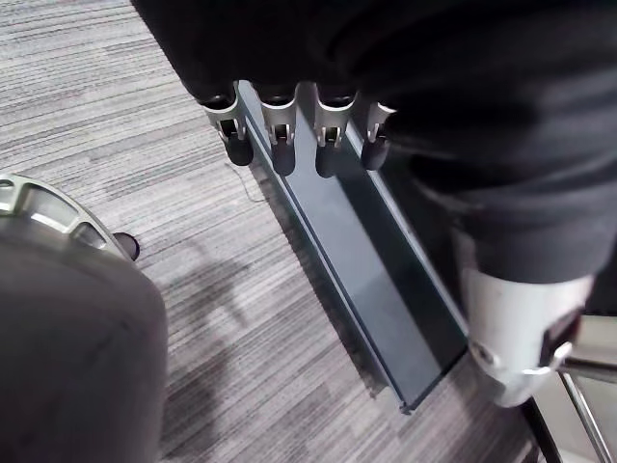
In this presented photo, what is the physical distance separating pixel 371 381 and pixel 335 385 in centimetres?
9.2

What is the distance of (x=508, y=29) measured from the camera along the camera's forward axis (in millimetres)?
42

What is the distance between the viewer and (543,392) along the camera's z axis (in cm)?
77.2

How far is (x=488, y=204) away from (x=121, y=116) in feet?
2.27

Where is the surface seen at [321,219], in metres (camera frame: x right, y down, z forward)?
(0.007, -0.039, 0.543)

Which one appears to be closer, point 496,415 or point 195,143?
point 195,143

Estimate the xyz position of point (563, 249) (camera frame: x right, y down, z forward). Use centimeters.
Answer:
(5.1, 0.2, 6.2)

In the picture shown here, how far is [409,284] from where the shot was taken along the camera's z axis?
1.930ft

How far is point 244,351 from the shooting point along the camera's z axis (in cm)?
58.6

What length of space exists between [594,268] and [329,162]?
0.13 m

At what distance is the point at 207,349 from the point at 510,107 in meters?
0.61

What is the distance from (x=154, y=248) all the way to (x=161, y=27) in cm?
56.1

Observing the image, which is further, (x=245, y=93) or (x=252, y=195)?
(x=252, y=195)

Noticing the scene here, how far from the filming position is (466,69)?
4.8 centimetres

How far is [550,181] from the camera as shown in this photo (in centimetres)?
5.4

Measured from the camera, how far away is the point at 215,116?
123 mm

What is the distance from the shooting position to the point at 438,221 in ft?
2.12

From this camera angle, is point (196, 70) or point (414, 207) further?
point (414, 207)

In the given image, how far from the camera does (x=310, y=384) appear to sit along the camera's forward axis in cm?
62.3

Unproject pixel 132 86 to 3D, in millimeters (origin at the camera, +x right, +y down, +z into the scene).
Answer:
(-367, -305, 582)

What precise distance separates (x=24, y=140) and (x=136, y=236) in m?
0.24

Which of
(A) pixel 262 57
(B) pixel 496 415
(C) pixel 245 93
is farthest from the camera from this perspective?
(B) pixel 496 415

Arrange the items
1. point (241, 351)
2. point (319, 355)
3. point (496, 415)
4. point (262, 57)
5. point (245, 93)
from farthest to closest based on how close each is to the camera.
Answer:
1. point (496, 415)
2. point (319, 355)
3. point (241, 351)
4. point (245, 93)
5. point (262, 57)
